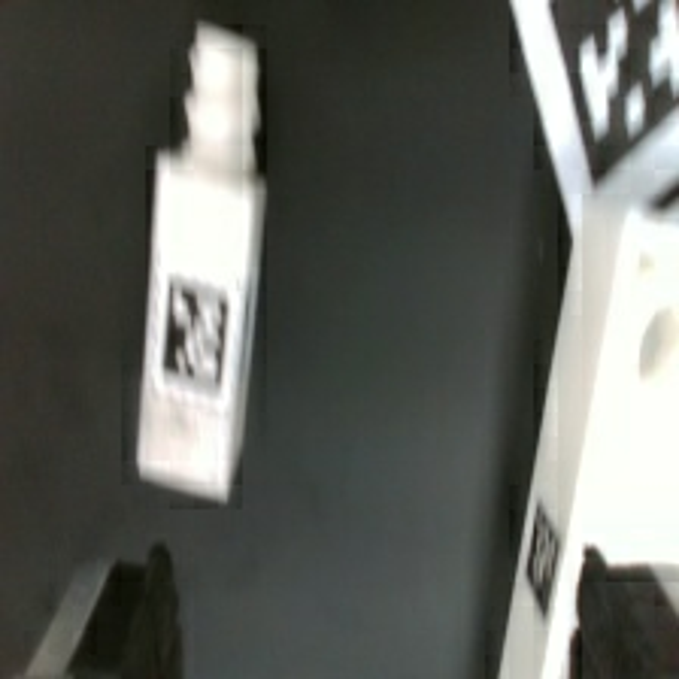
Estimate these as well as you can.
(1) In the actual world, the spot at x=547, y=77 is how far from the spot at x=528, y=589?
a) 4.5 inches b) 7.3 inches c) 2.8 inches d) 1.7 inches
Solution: a
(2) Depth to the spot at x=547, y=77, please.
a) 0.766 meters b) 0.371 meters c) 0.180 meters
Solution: c
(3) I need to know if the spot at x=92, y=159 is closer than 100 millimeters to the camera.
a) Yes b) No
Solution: b
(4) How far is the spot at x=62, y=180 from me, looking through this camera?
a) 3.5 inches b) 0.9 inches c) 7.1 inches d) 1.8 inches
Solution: c
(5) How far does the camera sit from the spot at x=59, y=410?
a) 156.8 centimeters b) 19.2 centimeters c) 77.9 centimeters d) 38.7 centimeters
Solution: b
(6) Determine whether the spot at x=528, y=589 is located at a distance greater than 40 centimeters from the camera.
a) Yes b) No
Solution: b
